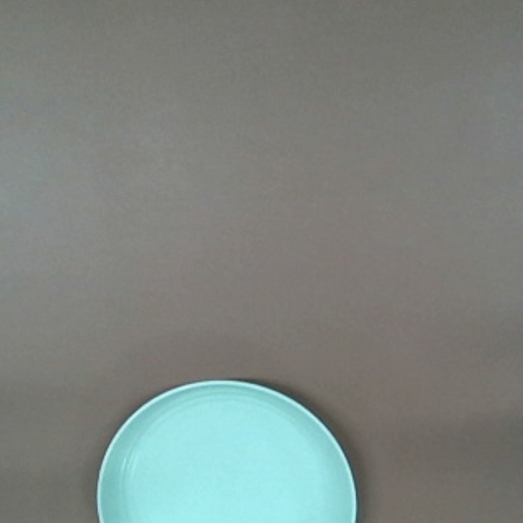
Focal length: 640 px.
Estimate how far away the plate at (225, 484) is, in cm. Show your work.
Real size ≈ 19.8 cm
Edge pixels: (98, 502), (355, 502)
Size in the image = 355 - 98 = 257 px
Depth = focal length * real size / size in the image = 640 * 19.8 / 257 = 49.3 cm
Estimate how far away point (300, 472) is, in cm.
50.0
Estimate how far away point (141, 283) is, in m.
0.48
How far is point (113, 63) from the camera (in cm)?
45.3
